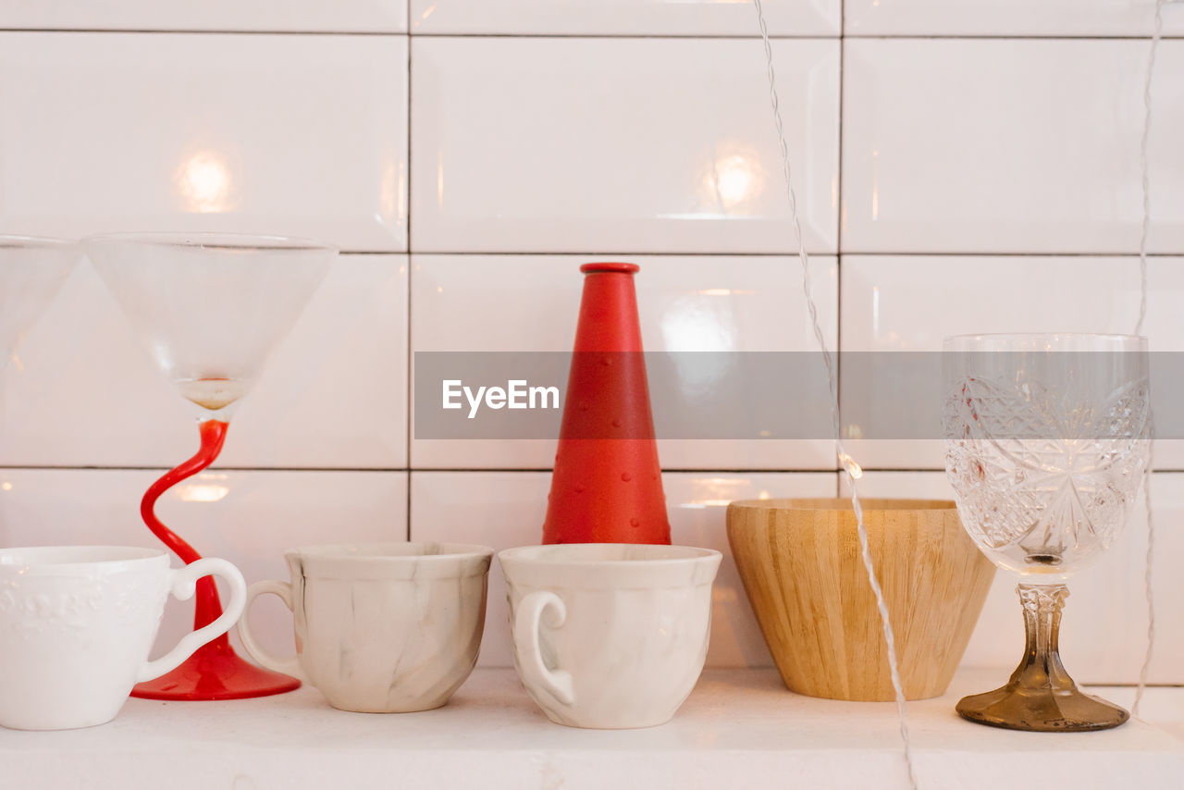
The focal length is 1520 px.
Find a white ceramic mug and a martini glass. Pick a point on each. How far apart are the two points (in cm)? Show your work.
White ceramic mug: pixel (380, 621), depth ≈ 61.9 cm
Martini glass: pixel (211, 372), depth ≈ 66.8 cm
Difference in the image plane ≈ 13.0 cm
Depth difference = 66.8 − 61.9 = 4.9 cm
Distance = √(difference in the image plane² + depth difference²) = √(13.0² + 4.9²) = 13.9 cm
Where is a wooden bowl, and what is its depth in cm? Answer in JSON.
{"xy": [842, 598], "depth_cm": 64.4}
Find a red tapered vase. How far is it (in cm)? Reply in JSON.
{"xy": [607, 426], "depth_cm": 69.2}
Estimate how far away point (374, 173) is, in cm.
75.9
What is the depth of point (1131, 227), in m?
0.766
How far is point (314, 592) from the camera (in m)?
0.626
